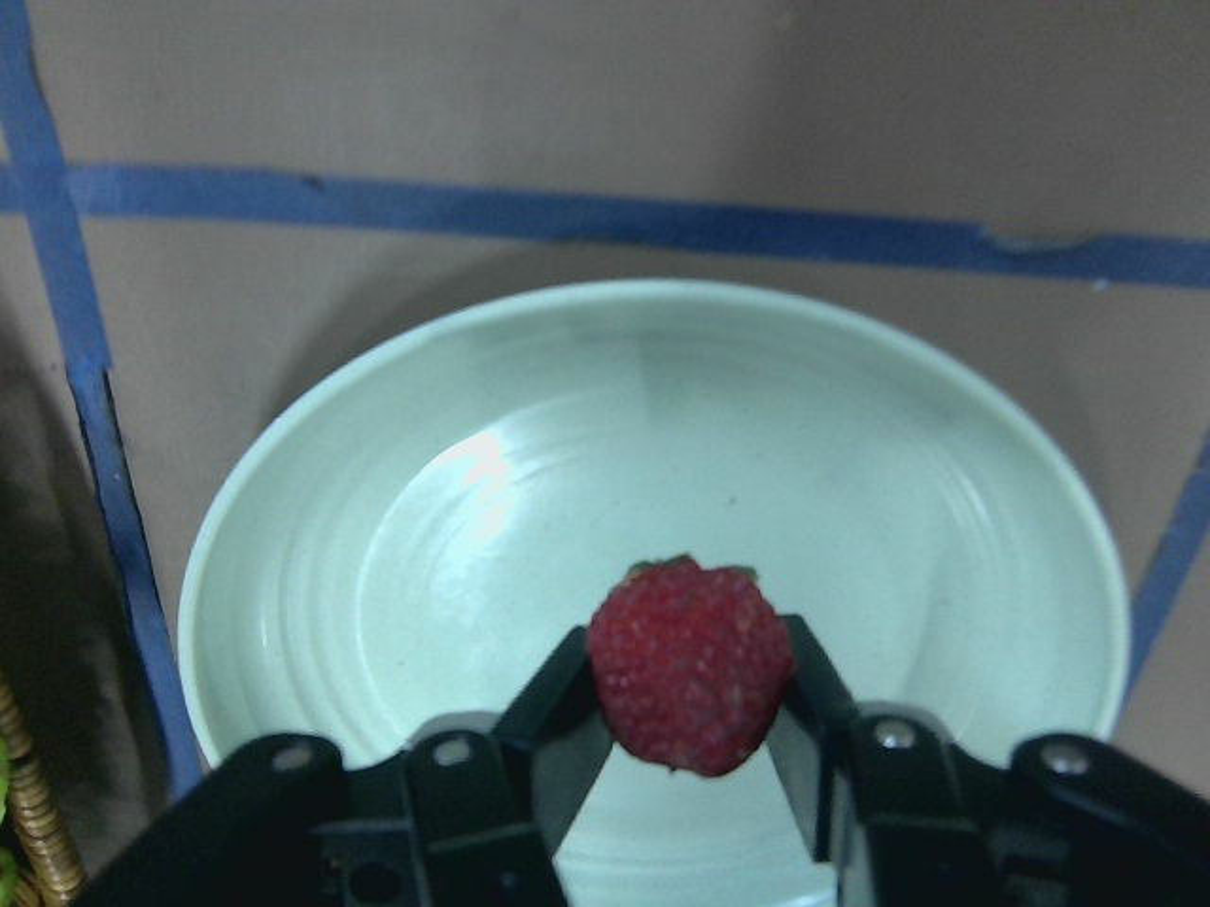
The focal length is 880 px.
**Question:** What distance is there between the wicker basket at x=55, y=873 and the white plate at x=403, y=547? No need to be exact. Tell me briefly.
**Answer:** Roughly 11 centimetres.

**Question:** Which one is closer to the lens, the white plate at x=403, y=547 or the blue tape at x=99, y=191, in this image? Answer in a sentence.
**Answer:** The blue tape is closest.

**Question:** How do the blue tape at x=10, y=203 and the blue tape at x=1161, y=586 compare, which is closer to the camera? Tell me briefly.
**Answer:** The blue tape at x=10, y=203, I think.

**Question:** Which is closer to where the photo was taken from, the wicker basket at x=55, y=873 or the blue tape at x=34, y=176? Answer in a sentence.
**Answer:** The blue tape is in front.

